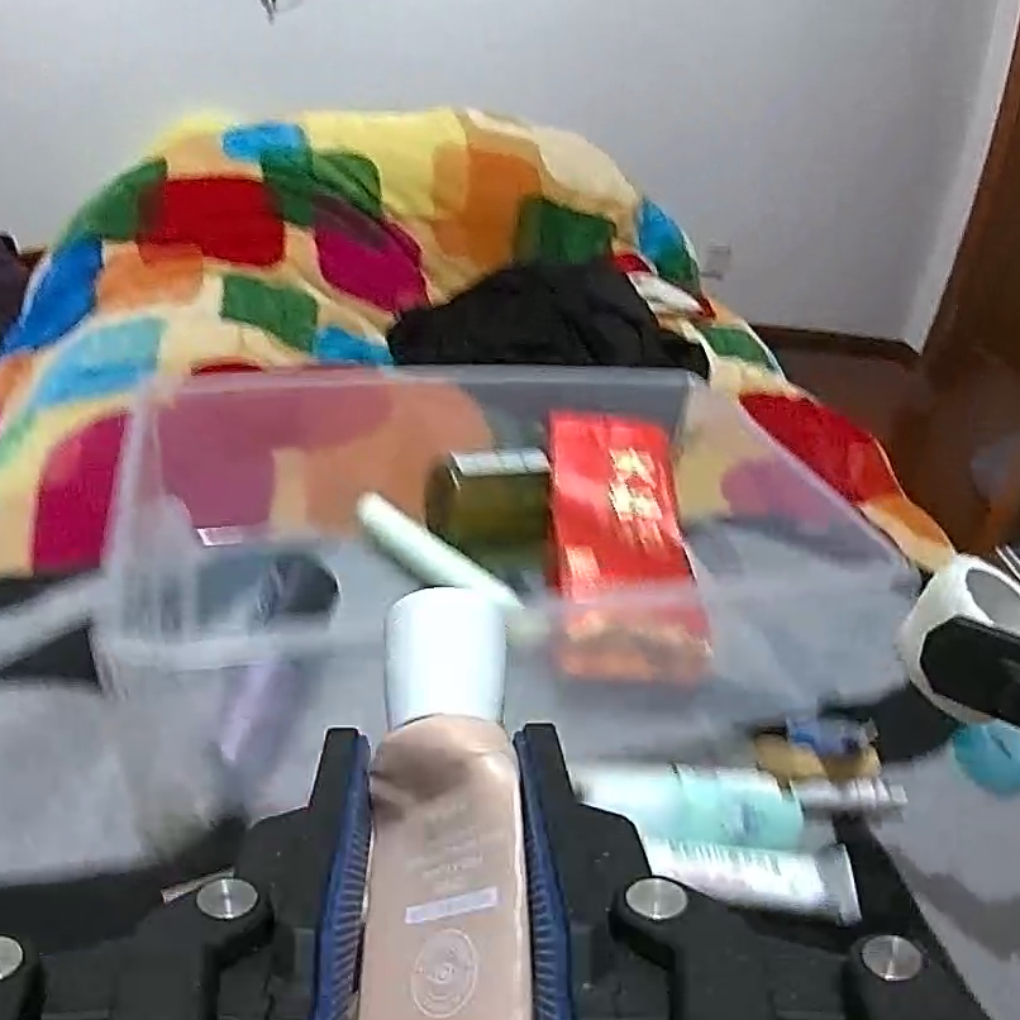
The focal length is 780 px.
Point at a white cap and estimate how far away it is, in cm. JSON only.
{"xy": [447, 637], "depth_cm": 12.8}
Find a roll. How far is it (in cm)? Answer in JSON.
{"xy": [967, 586], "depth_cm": 15.7}
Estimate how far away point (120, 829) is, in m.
0.21
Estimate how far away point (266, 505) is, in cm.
33.3
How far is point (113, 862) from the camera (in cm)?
19.8
